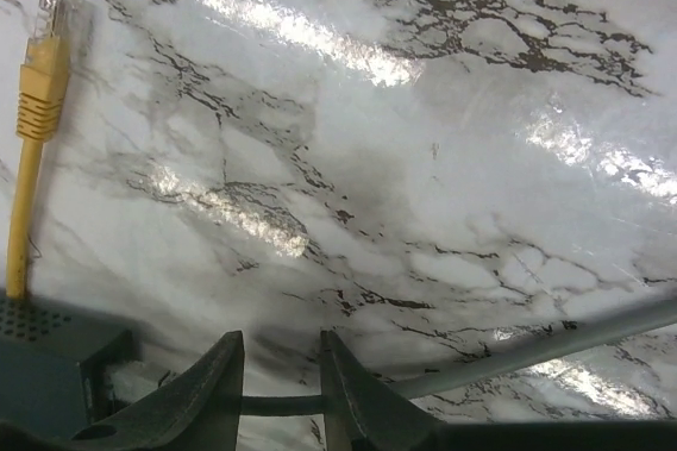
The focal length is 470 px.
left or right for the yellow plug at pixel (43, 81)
Relative to my fingers, the yellow plug at pixel (43, 81) is on my left.
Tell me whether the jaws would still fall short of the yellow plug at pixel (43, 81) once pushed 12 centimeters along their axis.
nope
